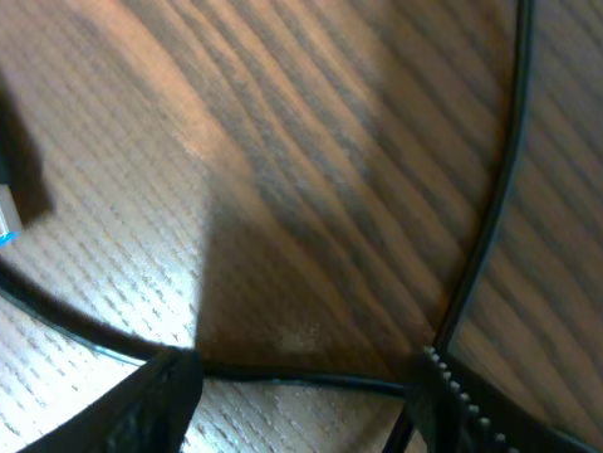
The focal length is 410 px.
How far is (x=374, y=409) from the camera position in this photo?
10.9cm

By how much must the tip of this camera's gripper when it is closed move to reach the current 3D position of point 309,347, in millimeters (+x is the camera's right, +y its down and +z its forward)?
(2, -2, 13)

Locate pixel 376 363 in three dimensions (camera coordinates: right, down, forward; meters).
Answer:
(0.020, 0.036, 0.109)

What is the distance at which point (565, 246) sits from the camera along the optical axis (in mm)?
110

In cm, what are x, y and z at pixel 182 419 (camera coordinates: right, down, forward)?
(-2.8, 4.5, 9.5)

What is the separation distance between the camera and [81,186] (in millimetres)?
104

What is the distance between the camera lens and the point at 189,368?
9.8 centimetres

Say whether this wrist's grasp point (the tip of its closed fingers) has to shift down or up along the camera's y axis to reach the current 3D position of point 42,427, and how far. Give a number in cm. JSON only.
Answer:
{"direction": "down", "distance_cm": 1.8}

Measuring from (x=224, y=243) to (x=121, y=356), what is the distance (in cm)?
3.9

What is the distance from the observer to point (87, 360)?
0.346ft

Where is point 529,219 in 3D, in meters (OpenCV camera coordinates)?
(0.062, -0.002, 0.110)

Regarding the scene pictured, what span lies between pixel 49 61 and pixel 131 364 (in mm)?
80

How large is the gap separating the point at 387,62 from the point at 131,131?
0.07 meters

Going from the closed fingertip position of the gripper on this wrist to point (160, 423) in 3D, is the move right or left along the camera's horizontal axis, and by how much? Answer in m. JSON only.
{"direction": "left", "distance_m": 0.028}

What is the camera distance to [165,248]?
0.346 ft

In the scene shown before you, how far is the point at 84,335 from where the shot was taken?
0.10 meters

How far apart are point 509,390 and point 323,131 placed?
8.7 centimetres

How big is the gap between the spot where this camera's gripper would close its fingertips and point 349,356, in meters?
0.02

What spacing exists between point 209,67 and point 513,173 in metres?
0.09

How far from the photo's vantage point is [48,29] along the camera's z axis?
0.338 ft

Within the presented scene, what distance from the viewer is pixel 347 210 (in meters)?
0.11

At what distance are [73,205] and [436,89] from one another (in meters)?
0.10
